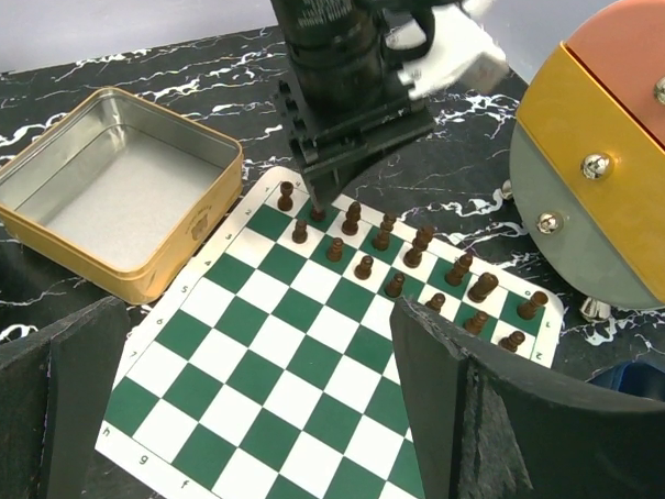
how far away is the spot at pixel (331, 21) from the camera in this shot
It's roughly 0.263 m from the lens.
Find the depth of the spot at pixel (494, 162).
Somewhere near 0.593 m.
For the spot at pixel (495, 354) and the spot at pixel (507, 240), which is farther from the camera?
It would be the spot at pixel (507, 240).
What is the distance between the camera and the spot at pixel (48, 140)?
The camera is 0.446 m from the spot at pixel (48, 140).
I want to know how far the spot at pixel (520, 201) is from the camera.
0.510 m.
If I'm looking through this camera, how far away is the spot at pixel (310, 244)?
About 0.482 m from the camera.
